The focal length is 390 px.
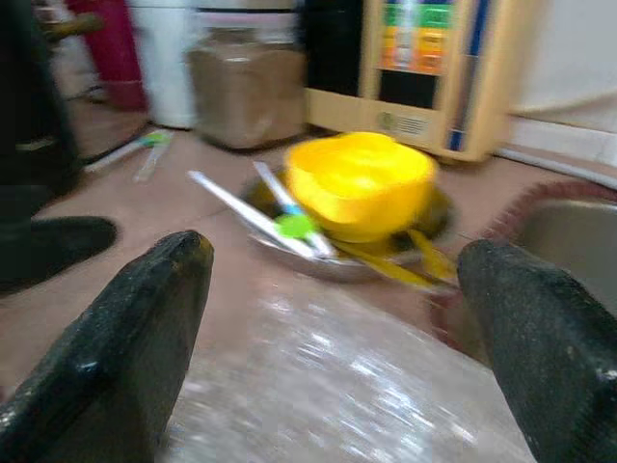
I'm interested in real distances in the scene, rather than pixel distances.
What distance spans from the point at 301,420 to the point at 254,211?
150 mm

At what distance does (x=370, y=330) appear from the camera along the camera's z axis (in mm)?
162

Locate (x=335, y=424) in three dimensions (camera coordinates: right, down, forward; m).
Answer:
(0.009, 0.068, 0.133)

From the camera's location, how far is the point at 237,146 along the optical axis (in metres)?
0.43

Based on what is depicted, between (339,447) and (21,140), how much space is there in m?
0.33

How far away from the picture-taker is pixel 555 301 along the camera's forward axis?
67mm

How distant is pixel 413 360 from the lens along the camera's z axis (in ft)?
0.49

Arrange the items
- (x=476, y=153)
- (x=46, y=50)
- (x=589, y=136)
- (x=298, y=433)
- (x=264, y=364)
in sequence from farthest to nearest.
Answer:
(x=589, y=136) > (x=476, y=153) > (x=46, y=50) > (x=264, y=364) > (x=298, y=433)

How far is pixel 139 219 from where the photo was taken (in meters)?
0.32

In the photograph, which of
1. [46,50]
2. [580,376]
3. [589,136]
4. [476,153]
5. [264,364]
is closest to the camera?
[580,376]

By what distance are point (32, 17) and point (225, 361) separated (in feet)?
1.02

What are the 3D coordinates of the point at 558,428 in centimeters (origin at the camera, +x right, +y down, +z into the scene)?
(4.2, 3.4, 6.5)

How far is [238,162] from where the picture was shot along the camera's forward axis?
425mm

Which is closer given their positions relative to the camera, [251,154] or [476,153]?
[476,153]

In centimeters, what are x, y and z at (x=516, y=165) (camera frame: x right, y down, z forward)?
(22.8, -6.7, 42.6)

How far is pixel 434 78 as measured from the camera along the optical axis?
0.36 metres

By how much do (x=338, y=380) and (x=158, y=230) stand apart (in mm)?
213

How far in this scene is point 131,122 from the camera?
1.772ft

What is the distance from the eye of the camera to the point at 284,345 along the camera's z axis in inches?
6.33

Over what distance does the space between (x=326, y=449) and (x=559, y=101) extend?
47.4cm

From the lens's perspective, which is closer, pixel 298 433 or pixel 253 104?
pixel 298 433

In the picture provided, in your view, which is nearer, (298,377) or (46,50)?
(298,377)
